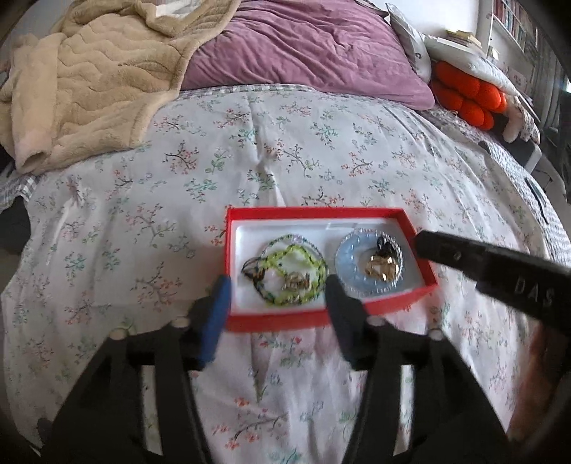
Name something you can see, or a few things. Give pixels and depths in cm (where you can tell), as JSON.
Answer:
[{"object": "red box", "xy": [278, 323], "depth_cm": 14.9}, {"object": "green bracelet", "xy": [296, 271]}]

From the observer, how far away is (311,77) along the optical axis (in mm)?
473

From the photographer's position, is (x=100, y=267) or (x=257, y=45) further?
(x=257, y=45)

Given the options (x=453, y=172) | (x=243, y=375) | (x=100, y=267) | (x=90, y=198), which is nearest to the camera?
(x=243, y=375)

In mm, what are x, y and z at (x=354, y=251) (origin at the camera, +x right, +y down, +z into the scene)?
(69, 23, 184)

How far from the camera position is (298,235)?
19.4 cm

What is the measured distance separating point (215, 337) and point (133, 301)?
0.15 meters

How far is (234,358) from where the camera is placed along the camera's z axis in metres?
0.15

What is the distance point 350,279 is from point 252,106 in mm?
321

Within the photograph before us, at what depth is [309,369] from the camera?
0.491ft

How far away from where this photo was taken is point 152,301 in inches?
6.70

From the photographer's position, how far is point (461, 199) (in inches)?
11.65

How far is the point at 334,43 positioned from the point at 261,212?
60.0 centimetres

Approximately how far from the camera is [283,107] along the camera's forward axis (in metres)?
0.35

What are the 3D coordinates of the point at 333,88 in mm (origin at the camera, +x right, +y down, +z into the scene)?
(153, -363, 492)

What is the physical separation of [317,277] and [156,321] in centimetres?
14.4

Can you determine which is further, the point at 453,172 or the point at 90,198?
the point at 453,172

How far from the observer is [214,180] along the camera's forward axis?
0.28 meters
